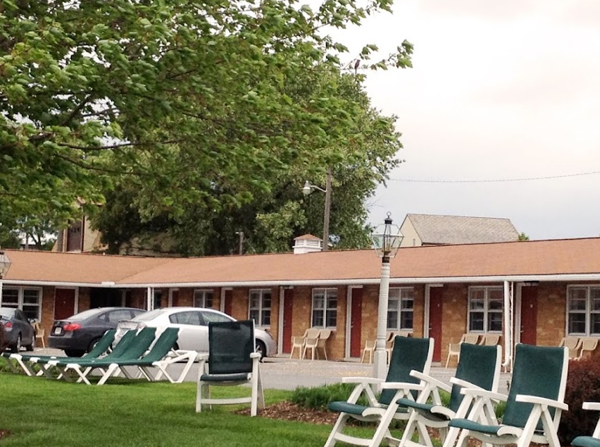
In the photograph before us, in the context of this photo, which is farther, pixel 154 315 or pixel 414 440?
pixel 154 315

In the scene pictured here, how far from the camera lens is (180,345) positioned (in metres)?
27.8

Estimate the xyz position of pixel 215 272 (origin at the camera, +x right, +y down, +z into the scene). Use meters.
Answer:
(-2.94, 1.71, 38.53)

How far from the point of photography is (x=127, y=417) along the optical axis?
45.4ft

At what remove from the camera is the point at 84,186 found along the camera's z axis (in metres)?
11.2

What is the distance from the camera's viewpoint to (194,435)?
1167 centimetres

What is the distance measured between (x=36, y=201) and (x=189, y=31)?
13.7 ft

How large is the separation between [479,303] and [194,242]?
28.6 meters

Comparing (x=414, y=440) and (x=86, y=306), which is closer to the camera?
(x=414, y=440)

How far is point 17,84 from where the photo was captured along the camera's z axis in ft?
28.6

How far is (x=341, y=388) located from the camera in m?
15.2

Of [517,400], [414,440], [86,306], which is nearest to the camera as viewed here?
[517,400]

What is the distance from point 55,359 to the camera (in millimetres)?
20559

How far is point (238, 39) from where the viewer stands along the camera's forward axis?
1035 cm

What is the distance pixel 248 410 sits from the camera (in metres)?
15.3

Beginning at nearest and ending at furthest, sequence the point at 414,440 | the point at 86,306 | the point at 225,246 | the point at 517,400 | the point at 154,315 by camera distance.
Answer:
the point at 517,400 < the point at 414,440 < the point at 154,315 < the point at 86,306 < the point at 225,246

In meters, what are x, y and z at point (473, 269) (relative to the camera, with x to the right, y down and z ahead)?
(4.66, 1.24, 29.34)

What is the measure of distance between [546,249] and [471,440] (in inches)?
750

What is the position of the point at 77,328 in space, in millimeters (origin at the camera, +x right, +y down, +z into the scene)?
(-5707, 2683, 28395)

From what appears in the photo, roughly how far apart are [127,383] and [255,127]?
1000 cm

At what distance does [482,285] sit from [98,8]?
68.6ft

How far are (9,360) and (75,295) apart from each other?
710 inches

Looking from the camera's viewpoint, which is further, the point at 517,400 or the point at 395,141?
the point at 395,141
